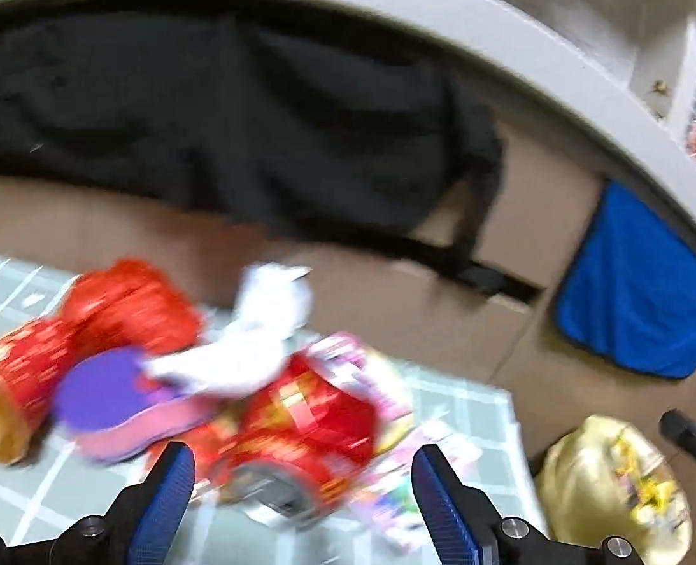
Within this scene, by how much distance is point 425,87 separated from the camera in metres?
0.248

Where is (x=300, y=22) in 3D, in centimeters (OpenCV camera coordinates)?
(-2.6, -18.5, 23.1)

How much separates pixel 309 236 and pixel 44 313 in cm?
24.3

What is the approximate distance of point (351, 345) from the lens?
316 mm

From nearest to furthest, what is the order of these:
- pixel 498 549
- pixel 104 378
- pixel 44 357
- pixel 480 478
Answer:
pixel 498 549
pixel 44 357
pixel 104 378
pixel 480 478

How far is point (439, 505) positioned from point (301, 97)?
0.841 feet

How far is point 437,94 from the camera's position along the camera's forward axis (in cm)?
24.9

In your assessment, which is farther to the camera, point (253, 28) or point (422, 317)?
point (422, 317)

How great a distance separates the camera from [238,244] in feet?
1.032

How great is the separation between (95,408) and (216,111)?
204mm

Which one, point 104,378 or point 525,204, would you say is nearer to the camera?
point 104,378

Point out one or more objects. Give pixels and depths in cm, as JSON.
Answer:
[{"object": "yellow plastic-lined bin", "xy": [612, 487], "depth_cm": 29.7}]

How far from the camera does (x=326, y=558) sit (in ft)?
0.607

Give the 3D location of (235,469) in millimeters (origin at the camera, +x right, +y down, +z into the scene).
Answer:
(-57, 95, 179)

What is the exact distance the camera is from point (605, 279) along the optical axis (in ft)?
1.062

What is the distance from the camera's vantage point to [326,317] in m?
0.345

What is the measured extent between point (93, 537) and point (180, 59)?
27.9 centimetres

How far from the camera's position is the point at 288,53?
0.778ft
